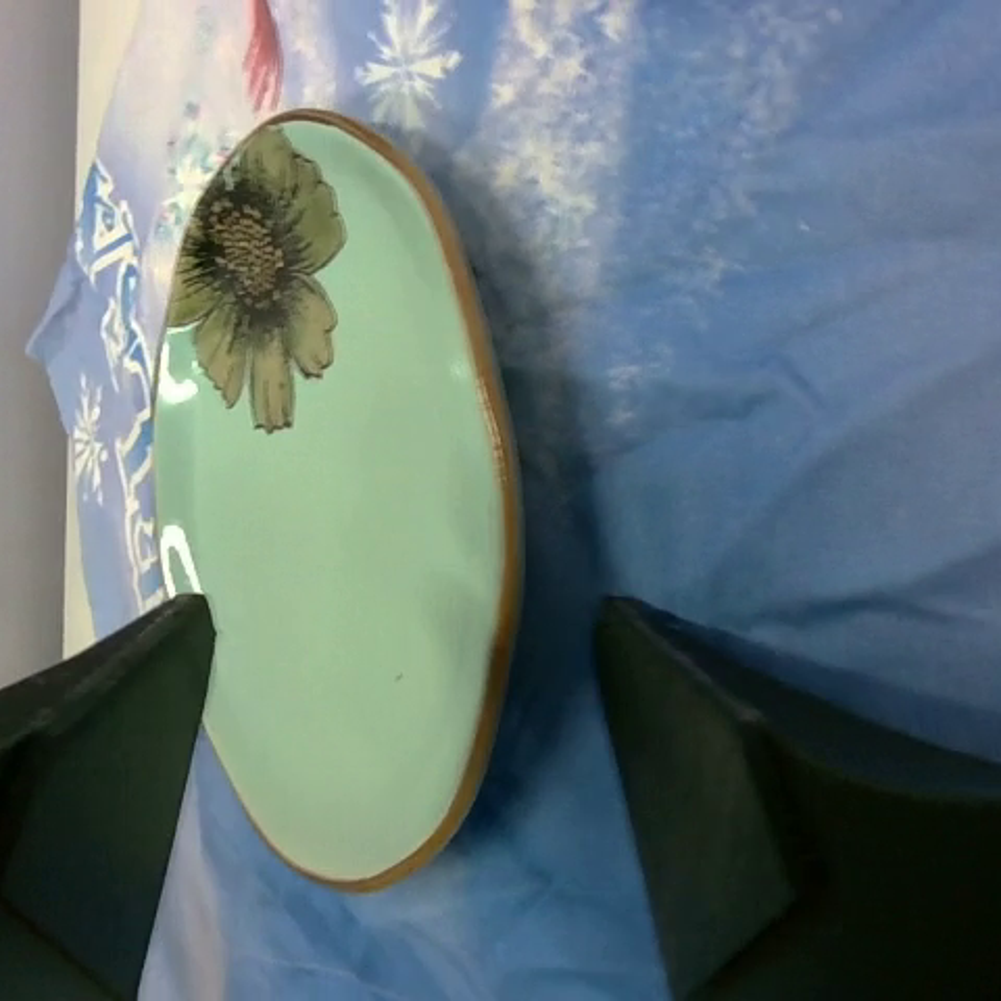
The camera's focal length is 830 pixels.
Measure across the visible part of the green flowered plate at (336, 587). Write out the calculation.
Physical span ≈ 18.2 cm
Opposite edges: (329, 110), (346, 890)
Apparent span = √((346 − 329)² + (890 − 110)²) = 780 px
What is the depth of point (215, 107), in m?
0.285
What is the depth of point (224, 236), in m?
0.249
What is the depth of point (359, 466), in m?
0.211
